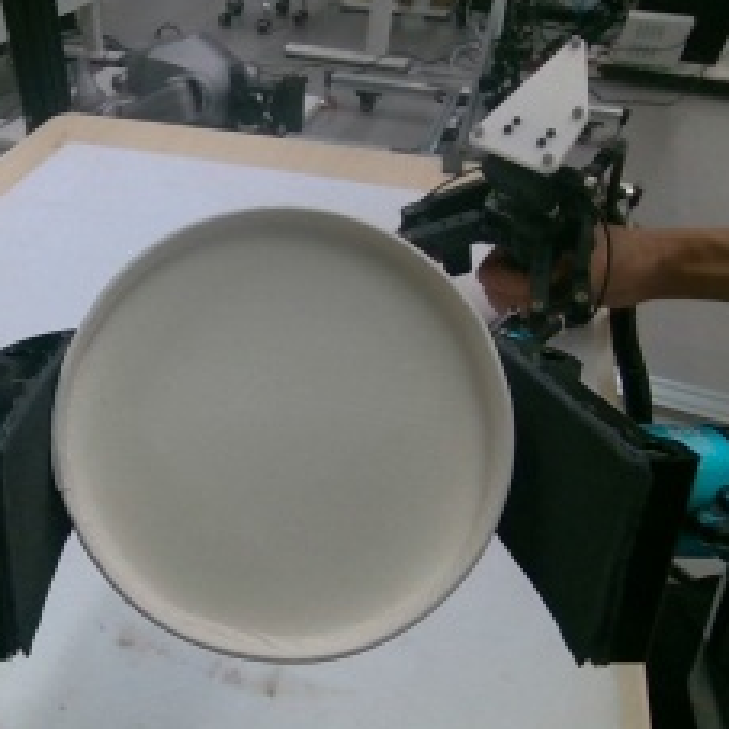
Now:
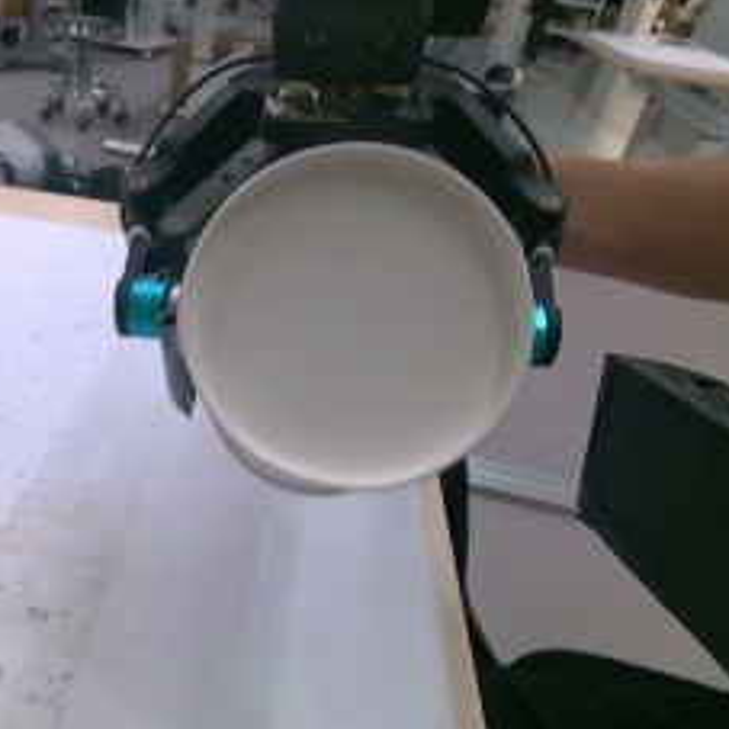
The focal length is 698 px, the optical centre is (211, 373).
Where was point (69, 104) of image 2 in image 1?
[248, 6]
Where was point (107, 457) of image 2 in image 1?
hidden
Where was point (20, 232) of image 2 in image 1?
[235, 179]
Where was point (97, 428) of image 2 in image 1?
hidden
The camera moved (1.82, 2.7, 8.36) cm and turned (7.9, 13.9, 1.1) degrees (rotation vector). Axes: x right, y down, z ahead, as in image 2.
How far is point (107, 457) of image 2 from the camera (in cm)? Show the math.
In image 1: hidden, so can't triangulate
Depth by eye ~ 35.6 cm
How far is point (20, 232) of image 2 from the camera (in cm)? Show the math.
In image 1: (235, 179)
Lens distortion: small
With the camera's turn undone = (235, 179) rotated by (-7.9, -13.9, -1.1) degrees = (62, 278)
Shift in y = 278 - 232 = 46 px
Pixels from centre = 278 - 373 = -95 px
Depth = (focal length * move down - pixels from centre * move ahead) / shift = (698 * 2.7 - (-95) * 8.36) / 46 = (1884.6 - (-794.2)) / 46 = 2678.8 / 46 = 58.2 cm
